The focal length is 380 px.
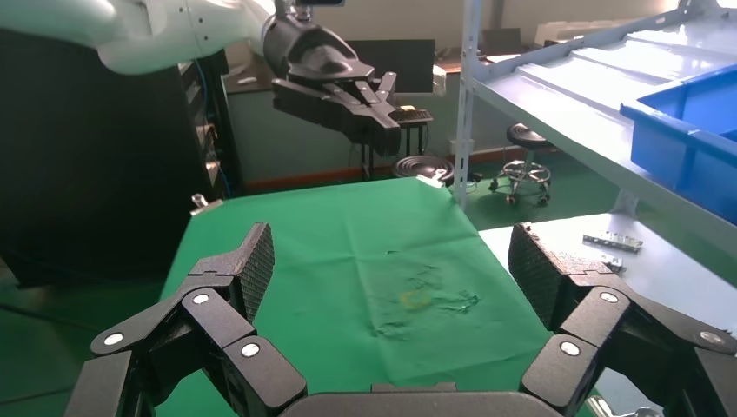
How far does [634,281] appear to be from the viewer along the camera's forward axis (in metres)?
0.72

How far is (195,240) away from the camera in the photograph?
73.6 cm

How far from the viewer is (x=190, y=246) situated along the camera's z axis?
72.0cm

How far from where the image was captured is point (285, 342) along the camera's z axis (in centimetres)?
54.7

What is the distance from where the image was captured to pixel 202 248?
2.350 ft

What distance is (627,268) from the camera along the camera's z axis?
2.492 feet
